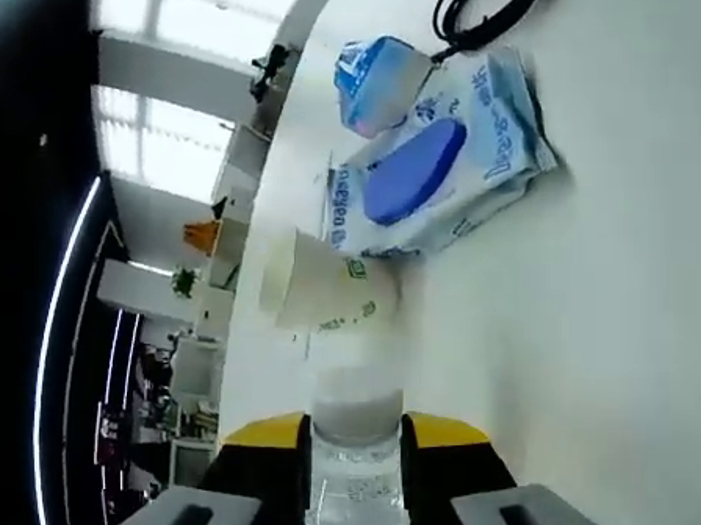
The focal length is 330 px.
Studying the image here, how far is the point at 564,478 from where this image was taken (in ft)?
0.314

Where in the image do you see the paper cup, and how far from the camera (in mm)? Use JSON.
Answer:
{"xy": [321, 289], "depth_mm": 201}

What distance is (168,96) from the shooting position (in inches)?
103.03

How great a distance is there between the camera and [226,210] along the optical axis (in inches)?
120.73

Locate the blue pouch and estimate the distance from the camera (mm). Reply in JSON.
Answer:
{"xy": [379, 78], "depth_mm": 276}

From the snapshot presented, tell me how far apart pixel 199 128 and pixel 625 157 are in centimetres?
371.7

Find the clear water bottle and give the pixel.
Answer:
(355, 489)

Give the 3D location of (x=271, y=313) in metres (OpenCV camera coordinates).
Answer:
(-0.056, 0.036, 0.230)

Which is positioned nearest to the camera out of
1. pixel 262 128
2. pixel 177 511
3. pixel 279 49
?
pixel 177 511

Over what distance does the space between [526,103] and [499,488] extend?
18.1 cm

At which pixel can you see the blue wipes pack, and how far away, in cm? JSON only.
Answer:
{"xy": [435, 169], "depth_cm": 20.3}

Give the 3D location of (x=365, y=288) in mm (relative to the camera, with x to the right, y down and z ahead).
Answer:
(10, 17, 219)

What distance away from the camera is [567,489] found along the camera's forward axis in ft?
0.301

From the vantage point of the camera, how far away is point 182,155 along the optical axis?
3453 mm

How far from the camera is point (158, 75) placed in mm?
2373

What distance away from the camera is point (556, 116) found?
5.65 inches

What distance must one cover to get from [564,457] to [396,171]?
221 millimetres

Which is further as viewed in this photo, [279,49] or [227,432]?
[279,49]

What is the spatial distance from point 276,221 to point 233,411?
42.9 centimetres

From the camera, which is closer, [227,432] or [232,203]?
[227,432]

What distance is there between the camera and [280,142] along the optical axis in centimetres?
91.9
